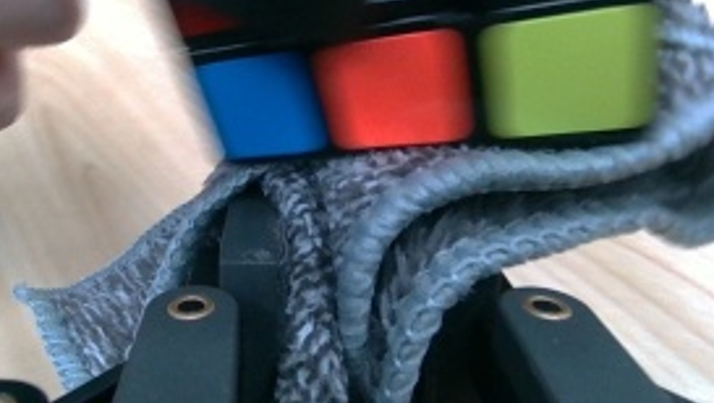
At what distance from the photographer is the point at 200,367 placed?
0.060 m

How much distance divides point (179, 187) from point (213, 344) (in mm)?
164

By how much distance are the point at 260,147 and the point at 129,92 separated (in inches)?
8.10

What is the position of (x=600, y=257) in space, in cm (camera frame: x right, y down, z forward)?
(7.9, 1.8, 19.8)

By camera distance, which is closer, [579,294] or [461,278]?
[461,278]

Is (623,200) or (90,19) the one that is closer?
(623,200)

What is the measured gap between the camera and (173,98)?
251mm

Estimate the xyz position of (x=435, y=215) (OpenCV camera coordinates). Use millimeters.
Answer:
(10, 2, 75)

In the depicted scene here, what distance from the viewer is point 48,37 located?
0.126 meters

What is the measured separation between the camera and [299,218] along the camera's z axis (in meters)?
0.080

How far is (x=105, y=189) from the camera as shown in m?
0.216

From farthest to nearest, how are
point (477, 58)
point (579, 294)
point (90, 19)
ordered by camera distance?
point (90, 19) > point (579, 294) > point (477, 58)

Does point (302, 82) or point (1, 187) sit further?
point (1, 187)

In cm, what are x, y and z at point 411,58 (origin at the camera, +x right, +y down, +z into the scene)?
(0.6, -1.6, 6.5)

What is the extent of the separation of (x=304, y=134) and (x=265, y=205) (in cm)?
1.5

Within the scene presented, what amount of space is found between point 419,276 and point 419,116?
0.067 ft

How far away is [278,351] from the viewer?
74 millimetres

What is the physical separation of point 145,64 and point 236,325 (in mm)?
235

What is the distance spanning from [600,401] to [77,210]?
0.656 ft

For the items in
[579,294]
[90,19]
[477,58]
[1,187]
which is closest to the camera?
[477,58]

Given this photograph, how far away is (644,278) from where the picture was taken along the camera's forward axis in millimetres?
193

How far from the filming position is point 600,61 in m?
0.063

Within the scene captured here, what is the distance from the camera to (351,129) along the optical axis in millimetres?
73
